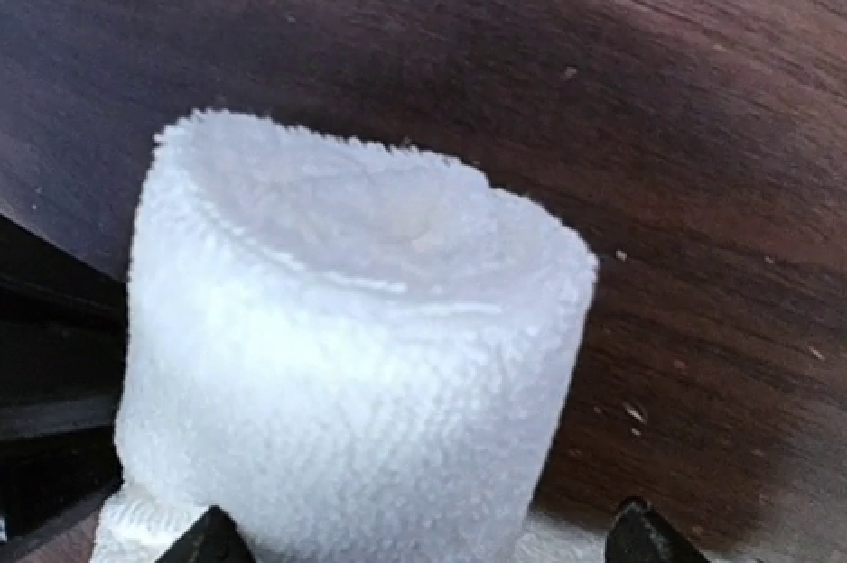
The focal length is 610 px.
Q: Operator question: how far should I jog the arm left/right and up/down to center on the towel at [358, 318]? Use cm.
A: 0.8 centimeters left, 5.0 centimeters up.
